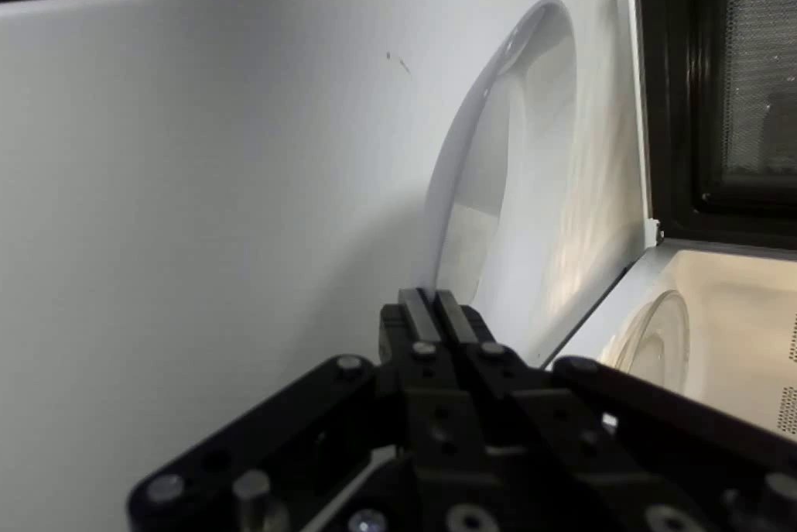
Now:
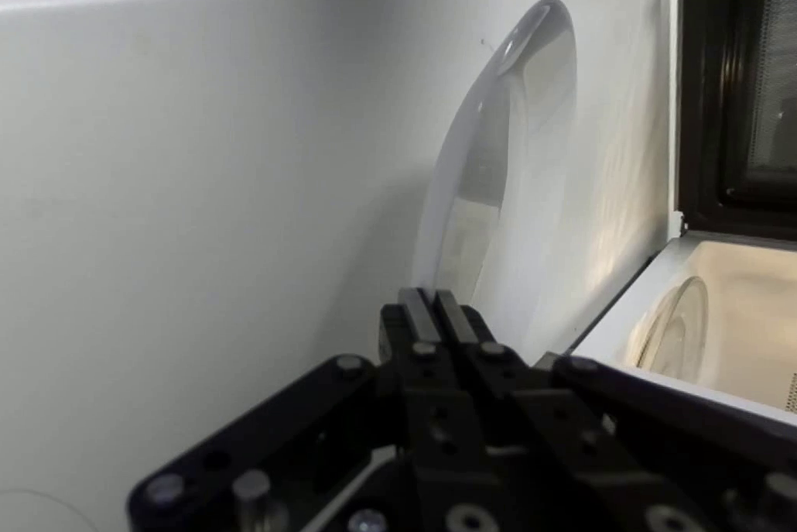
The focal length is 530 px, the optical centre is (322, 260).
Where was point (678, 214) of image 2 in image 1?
[654, 222]
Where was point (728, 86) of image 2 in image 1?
[695, 84]
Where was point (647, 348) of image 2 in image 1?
hidden
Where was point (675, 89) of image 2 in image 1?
[641, 90]
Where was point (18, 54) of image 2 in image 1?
out of view
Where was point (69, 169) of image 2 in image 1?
out of view
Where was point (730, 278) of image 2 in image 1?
[712, 288]
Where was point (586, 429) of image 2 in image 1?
on the gripper
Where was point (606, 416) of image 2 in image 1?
on the gripper
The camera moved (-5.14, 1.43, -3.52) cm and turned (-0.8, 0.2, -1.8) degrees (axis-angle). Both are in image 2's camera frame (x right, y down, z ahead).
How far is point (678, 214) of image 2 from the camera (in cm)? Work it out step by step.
Same point in image 1: (654, 222)
Lens distortion: small
Corrected for the turn = (654, 222) rotated by (0.8, -0.2, 1.8) degrees = (653, 225)
Disparity in x = 653 − 678 = -25 px
Pixels from centre = 653 − 322 = 331 px
Depth = (focal length × move right − pixels from centre × move ahead) ÷ disparity = (530 × (-5.14) − 331 × (-3.52)) ÷ (-25) = (-2724.2 − (-1165.12)) ÷ (-25) = -1559.08 ÷ (-25) = 62.4 cm
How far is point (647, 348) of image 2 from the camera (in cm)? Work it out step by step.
Same point in image 1: hidden, so can't triangulate
Depth by eye ≈ 48.4 cm
